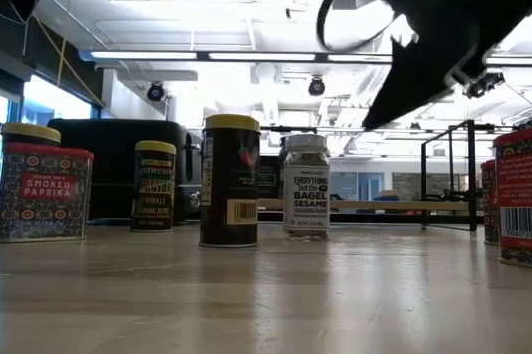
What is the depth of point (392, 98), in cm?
26.3
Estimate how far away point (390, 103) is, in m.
0.265
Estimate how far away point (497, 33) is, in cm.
22.1
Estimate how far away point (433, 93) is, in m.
0.240
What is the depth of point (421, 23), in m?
0.175
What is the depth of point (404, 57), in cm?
24.4
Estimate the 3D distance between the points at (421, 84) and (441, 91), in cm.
1.8
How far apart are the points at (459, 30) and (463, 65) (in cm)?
1.8
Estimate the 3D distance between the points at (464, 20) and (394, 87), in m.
0.096
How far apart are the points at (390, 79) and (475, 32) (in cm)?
9.3
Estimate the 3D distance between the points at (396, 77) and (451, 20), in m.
0.090
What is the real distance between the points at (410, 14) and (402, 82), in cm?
8.6
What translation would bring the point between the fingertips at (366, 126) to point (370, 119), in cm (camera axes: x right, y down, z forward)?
0.1, -0.4, -1.1
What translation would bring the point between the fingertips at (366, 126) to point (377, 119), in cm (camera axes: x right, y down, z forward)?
0.6, -0.4, -1.5
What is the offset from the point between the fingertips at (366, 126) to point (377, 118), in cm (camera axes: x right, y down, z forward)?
0.6, -0.5, -1.5
